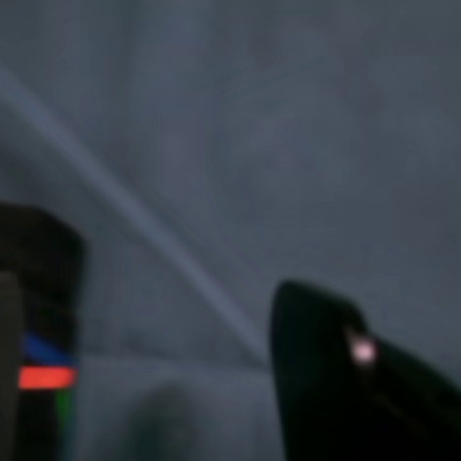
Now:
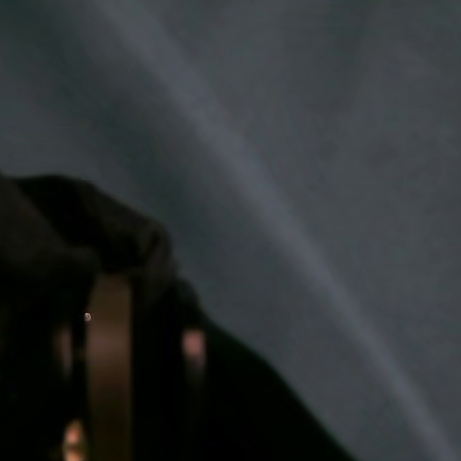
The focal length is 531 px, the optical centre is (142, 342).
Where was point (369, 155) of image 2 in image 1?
[158, 116]
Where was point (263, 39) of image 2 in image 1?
[86, 60]
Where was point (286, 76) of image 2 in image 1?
[102, 79]
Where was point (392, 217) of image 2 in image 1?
[178, 150]
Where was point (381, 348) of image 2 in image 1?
[184, 234]
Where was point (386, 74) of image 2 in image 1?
[161, 66]
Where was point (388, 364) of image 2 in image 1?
[191, 244]
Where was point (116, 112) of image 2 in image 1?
[0, 122]
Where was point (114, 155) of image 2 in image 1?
[2, 149]
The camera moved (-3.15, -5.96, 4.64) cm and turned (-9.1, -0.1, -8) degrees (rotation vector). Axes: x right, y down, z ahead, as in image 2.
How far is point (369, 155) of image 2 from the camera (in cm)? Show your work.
In image 1: (158, 116)
Lens distortion: small
Without the rotation = (158, 116) rotated by (9.1, 0.1, 8) degrees = (201, 14)
Shift in x = 201 - 369 = -168 px
Pixels from centre = 201 - 142 = 59 px
Depth = (focal length × move right - pixels from centre × move ahead) / shift = (531 × (-3.15) - 59 × 4.64) / (-168) = (-1672.65 - 273.76) / (-168) = -1946.41 / (-168) = 11.6 cm
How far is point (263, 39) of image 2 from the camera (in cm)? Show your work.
In image 1: (86, 60)
Lens distortion: small
Without the rotation = (86, 60) rotated by (9.1, 0.1, 8) degrees = (131, -65)
Shift in x = 131 - 263 = -132 px
Pixels from centre = 131 - 142 = -11 px
Depth = (focal length × move right - pixels from centre × move ahead) / shift = (531 × (-3.15) - (-11) × 4.64) / (-132) = (-1672.65 - (-51.04)) / (-132) = -1621.61 / (-132) = 12.3 cm
